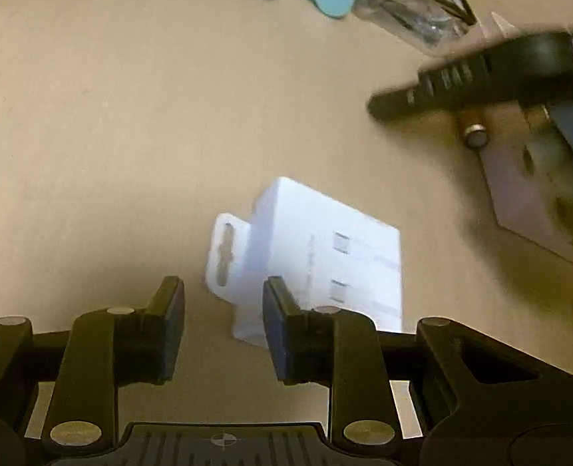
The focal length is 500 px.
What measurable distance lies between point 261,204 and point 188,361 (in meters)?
0.08

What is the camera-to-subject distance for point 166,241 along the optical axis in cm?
19.8

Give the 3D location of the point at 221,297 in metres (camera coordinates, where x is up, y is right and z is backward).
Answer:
(-0.026, -0.026, -0.199)

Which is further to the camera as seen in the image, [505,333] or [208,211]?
[505,333]

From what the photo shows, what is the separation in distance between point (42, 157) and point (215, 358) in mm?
106

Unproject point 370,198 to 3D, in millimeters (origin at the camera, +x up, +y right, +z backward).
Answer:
(19, 47, -279)

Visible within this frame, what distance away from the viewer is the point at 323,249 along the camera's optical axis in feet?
0.68

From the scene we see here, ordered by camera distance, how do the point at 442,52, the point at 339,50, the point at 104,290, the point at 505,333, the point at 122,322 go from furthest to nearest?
the point at 442,52 → the point at 339,50 → the point at 505,333 → the point at 104,290 → the point at 122,322

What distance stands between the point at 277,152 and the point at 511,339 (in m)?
0.18

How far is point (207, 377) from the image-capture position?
7.11 inches

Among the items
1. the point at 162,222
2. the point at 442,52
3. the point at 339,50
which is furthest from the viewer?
the point at 442,52

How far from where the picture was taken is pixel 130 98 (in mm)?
224

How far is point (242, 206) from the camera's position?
22.8 centimetres

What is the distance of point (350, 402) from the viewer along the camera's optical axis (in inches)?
2.86

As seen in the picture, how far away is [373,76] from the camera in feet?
1.15

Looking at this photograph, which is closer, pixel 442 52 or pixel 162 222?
pixel 162 222

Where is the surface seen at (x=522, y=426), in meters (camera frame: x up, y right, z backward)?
(-0.029, 0.035, -0.065)

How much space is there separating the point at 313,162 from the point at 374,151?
5.5 cm

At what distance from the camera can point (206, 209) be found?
0.22 m

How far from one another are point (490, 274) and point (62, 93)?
270mm

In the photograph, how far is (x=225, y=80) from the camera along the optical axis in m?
0.27

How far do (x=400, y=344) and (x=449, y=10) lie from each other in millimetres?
462

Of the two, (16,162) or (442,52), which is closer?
(16,162)
